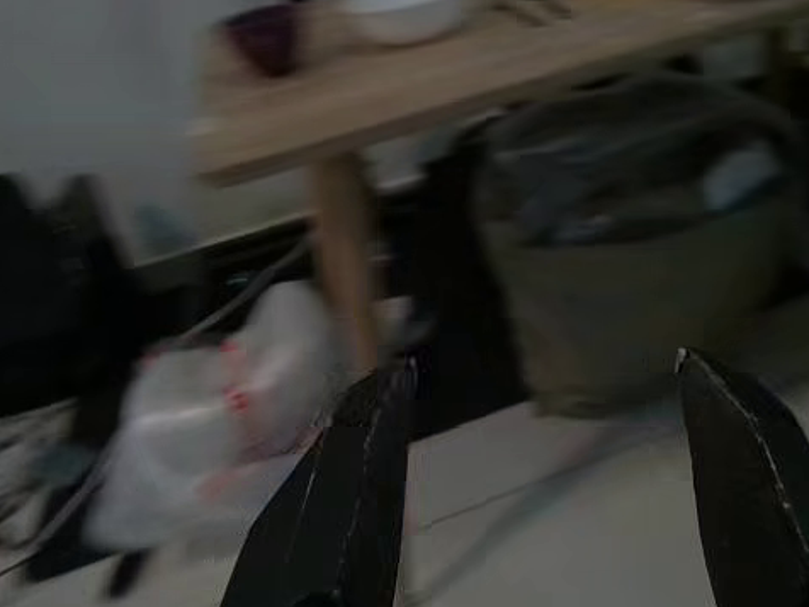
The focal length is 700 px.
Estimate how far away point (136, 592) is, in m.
1.04
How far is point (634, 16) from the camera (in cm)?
72.2
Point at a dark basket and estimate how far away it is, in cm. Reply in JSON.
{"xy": [648, 257], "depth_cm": 93.4}
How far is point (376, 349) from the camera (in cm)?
77.6
